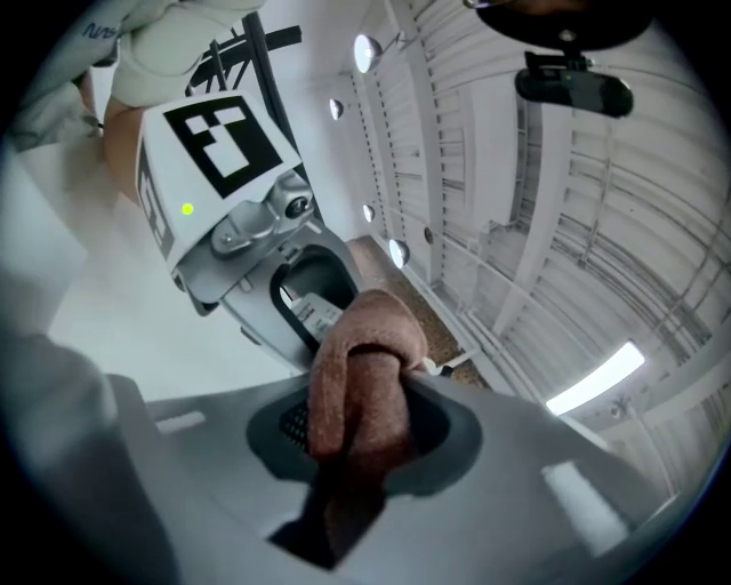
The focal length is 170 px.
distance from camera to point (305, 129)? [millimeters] about 3842 mm
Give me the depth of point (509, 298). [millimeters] about 1732 mm
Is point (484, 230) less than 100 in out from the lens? yes
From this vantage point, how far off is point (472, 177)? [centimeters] about 170.8 cm
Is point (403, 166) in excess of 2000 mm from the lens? yes
